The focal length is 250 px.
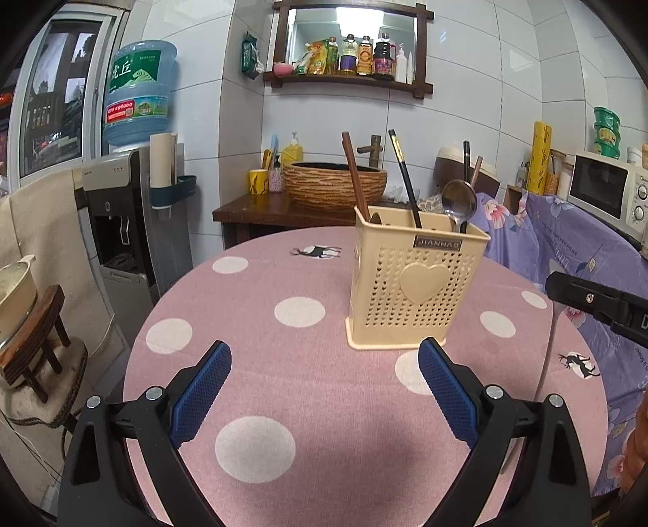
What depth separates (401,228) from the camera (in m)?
0.210

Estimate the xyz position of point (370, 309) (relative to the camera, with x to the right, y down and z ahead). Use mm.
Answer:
(49, 40, 262)

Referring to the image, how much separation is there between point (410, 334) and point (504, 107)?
132.3cm

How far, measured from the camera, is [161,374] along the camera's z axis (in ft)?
0.720

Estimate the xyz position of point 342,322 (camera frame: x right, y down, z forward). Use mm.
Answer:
(23, 68, 330)

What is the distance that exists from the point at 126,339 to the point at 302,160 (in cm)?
121.1

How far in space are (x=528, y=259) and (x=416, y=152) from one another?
0.687m

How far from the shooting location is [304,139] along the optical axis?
1.051 m

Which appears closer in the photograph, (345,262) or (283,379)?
(283,379)

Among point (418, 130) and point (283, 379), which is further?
point (418, 130)

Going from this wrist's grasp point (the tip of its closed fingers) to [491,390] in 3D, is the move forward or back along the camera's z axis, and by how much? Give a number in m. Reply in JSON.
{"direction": "back", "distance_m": 0.065}

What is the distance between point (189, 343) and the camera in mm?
269

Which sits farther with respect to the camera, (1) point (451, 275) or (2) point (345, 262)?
(2) point (345, 262)

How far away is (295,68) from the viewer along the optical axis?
0.816 metres

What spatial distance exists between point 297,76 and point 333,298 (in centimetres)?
101.1

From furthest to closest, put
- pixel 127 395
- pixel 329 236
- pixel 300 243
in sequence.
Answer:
1. pixel 329 236
2. pixel 300 243
3. pixel 127 395

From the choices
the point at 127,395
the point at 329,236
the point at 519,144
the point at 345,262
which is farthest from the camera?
the point at 519,144

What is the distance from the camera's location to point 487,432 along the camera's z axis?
0.157 ft

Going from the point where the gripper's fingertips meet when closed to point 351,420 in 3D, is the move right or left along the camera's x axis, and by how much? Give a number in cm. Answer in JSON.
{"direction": "right", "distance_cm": 2.5}

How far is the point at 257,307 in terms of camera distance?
34.7 cm

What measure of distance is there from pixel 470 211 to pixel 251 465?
1.093 ft

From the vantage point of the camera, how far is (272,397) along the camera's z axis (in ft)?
0.722

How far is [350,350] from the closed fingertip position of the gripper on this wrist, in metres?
0.169

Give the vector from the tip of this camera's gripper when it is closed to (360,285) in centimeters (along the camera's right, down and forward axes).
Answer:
(3.6, -2.2, 11.9)

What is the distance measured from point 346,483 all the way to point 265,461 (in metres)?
0.069

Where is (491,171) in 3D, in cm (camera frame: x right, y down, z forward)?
(72.0, -43.5, 83.8)

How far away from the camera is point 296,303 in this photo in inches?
14.22
